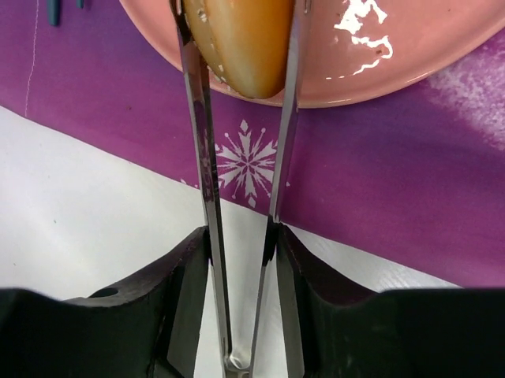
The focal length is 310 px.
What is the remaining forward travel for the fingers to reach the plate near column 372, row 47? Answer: To be level with the plate, the gripper must still advance 1.7 inches.
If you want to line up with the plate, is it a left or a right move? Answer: To grasp the plate, the jaws have to slide right.
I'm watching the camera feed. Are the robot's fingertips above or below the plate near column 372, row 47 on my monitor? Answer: In the picture, the robot's fingertips are below the plate near column 372, row 47.
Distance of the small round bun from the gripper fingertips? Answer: The gap from the gripper tips to the small round bun is around 3.5 inches.
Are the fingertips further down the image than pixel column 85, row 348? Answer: No.
